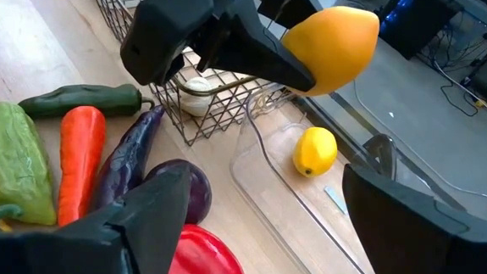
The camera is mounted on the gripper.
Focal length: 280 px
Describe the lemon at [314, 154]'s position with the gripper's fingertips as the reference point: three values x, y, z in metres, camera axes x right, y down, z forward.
(0.075, 0.007, 0.223)
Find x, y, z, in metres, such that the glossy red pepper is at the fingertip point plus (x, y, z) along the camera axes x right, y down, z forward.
(-0.039, 0.080, 0.096)
